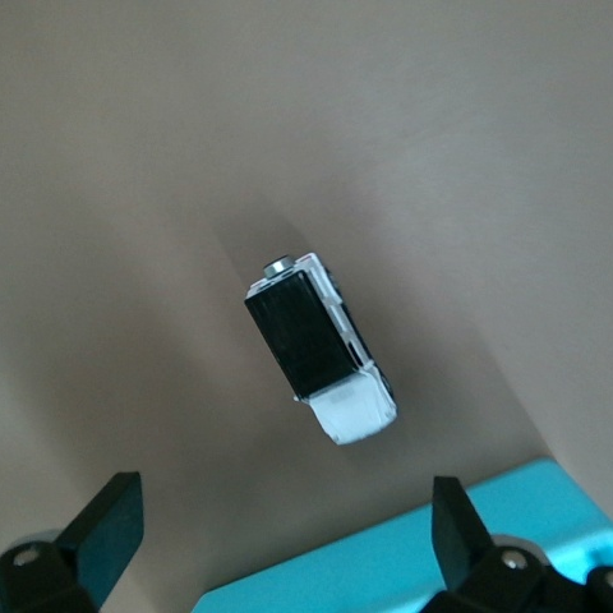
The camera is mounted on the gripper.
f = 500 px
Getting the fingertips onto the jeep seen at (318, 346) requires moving 1cm right, 2cm up and 13cm forward.
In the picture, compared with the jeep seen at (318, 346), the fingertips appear lower.
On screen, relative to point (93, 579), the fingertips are higher.
